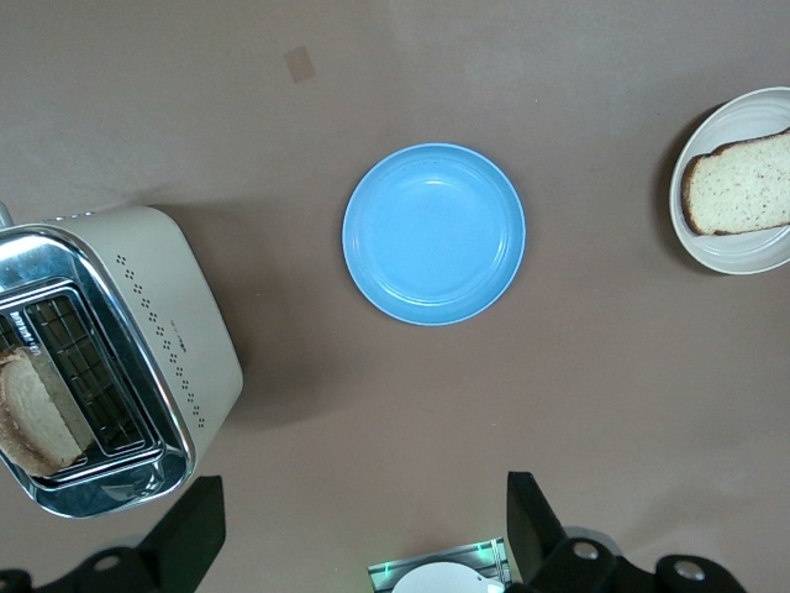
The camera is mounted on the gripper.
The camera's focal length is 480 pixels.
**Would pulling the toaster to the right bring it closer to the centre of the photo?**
yes

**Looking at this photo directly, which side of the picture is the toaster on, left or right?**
left

